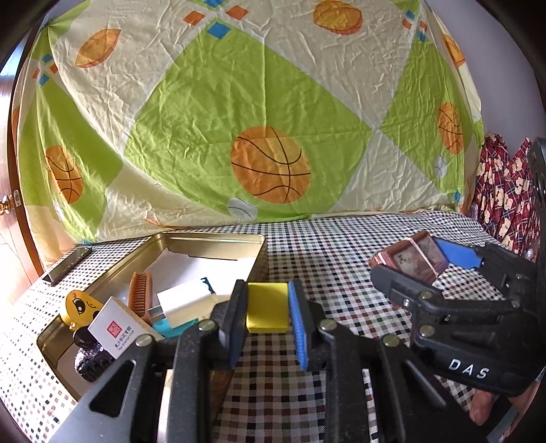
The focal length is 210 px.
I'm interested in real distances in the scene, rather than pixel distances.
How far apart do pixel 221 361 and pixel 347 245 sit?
1.083 ft

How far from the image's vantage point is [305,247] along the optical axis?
0.35m

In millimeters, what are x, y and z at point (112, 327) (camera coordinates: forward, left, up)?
(120, 123, -75)

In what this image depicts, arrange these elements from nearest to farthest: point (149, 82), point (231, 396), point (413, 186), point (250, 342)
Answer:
point (231, 396)
point (250, 342)
point (149, 82)
point (413, 186)

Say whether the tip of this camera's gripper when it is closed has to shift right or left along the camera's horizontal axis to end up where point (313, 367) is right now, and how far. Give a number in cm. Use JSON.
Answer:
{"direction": "right", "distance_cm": 1.8}

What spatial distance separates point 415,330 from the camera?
68 mm

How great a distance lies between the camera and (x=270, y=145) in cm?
36.9

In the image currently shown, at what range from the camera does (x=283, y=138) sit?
1.203ft

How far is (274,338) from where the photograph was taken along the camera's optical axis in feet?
0.62

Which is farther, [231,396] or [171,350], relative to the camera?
[231,396]

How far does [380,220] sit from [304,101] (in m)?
0.31

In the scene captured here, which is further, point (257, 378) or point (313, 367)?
point (257, 378)

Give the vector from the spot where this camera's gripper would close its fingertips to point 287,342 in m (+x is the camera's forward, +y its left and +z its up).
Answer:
(0.053, -0.020, -0.073)

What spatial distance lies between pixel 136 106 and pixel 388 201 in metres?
0.60

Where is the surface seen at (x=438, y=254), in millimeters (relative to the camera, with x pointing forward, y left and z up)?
(129, -142, -18)

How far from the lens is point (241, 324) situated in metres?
0.09

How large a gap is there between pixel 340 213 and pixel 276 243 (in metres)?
0.18

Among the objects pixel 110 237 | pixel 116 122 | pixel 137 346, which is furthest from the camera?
pixel 110 237

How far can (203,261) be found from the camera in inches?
12.75

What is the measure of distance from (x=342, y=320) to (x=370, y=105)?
0.42 meters

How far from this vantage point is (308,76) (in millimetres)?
317

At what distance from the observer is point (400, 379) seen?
44 mm

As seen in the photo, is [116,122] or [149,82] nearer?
[149,82]

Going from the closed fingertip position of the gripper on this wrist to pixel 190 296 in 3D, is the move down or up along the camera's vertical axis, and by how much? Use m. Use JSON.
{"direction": "down", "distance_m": 0.022}

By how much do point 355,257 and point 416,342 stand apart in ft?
0.87

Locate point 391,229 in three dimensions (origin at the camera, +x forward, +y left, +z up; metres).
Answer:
(0.393, -0.269, 0.008)

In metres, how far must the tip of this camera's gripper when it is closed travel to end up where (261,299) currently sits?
0.009
